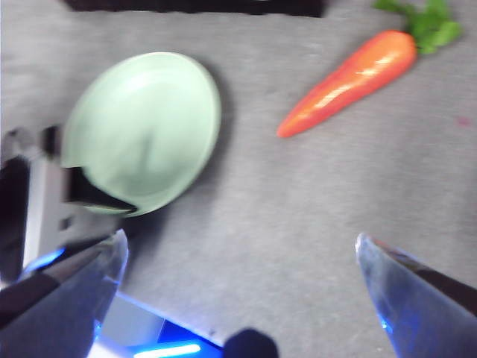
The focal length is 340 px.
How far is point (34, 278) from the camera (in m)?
0.09
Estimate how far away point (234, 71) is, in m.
0.39
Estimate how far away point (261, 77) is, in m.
0.38
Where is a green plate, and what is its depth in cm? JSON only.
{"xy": [142, 127], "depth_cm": 41.0}
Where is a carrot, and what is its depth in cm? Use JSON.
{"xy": [350, 74], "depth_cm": 30.9}
